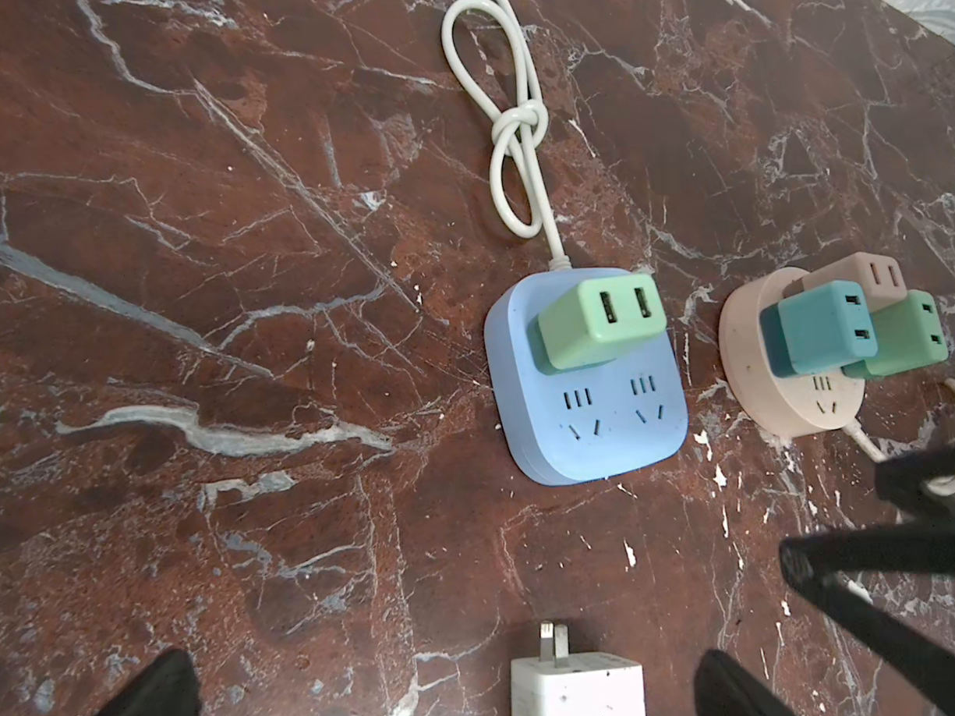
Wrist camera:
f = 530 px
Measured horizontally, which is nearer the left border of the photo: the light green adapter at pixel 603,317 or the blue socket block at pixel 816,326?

the light green adapter

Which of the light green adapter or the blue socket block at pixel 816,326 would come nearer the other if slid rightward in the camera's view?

the light green adapter

